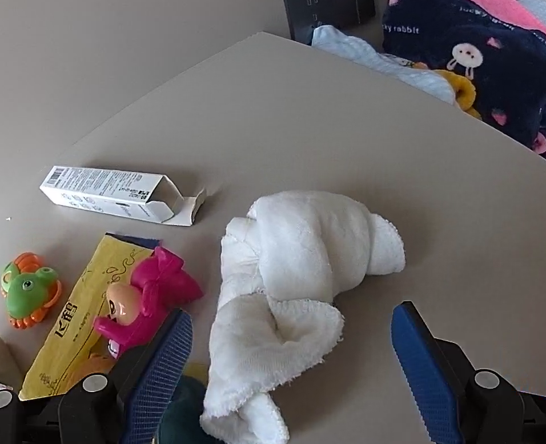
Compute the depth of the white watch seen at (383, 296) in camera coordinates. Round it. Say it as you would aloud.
can't see any white watch
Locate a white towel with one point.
(292, 278)
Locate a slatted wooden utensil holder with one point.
not in frame
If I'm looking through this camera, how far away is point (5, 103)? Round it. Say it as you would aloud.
twenty-six centimetres
